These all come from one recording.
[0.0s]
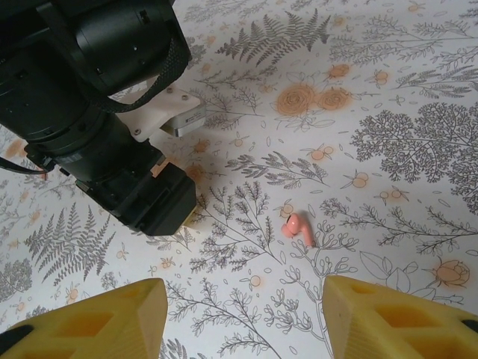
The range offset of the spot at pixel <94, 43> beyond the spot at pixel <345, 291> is 7.8 cm.
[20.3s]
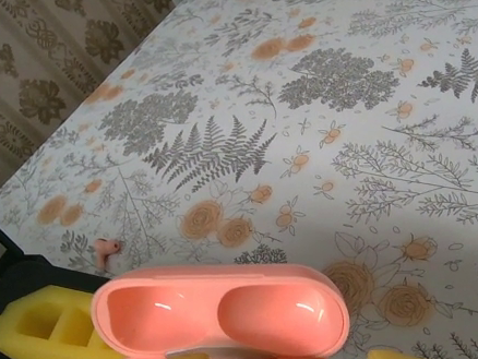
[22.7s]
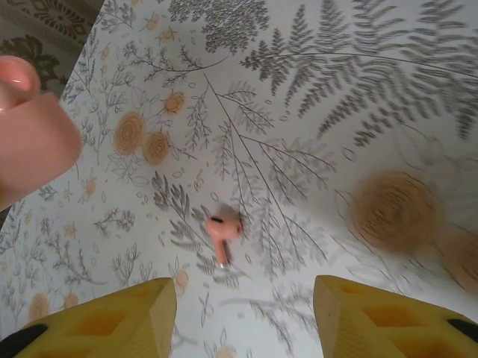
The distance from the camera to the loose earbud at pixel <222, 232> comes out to 17.9 cm.
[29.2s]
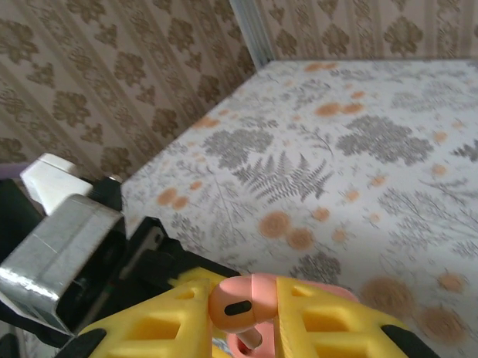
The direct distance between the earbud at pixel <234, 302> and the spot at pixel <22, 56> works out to 61.6 cm.
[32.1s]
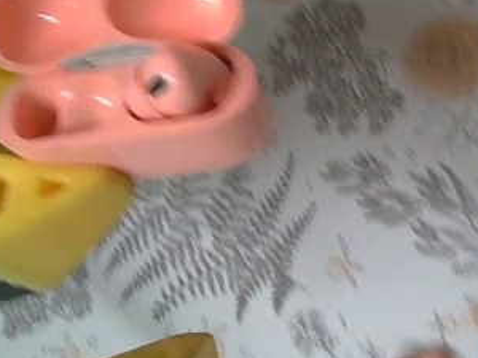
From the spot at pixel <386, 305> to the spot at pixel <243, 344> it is 6.7 cm.
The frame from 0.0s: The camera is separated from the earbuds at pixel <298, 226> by 24.6 cm.
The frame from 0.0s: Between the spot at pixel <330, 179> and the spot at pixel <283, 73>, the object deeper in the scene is the spot at pixel <283, 73>.
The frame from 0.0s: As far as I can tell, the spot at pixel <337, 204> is 25.2 cm from the camera.
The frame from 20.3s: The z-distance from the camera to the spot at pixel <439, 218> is 26.4 cm.
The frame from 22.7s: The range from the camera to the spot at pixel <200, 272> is 19.4 cm.
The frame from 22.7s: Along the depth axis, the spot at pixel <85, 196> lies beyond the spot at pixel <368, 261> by 13.3 cm.
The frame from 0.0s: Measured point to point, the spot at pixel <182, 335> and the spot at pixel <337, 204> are 17.6 cm apart.
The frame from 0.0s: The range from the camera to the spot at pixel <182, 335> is 25.2 cm.
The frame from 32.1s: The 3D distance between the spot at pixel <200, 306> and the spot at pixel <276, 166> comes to 7.2 cm.
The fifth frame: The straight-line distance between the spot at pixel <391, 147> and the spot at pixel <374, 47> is 5.2 cm.
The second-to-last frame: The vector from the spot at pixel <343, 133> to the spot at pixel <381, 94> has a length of 10.6 cm.
